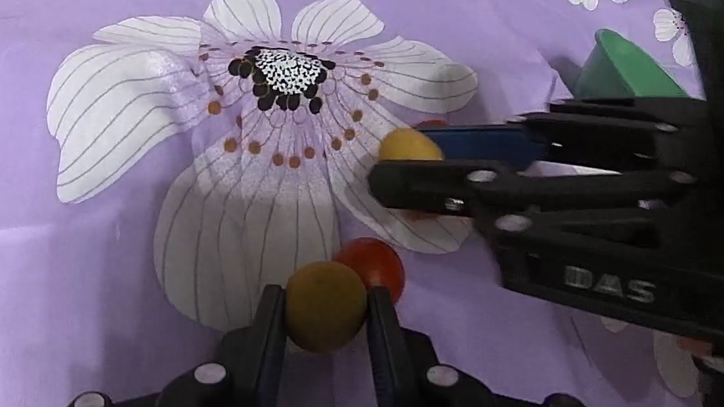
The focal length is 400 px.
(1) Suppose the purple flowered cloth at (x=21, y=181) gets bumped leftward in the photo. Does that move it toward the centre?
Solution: no
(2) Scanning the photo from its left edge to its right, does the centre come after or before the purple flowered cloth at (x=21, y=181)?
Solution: after
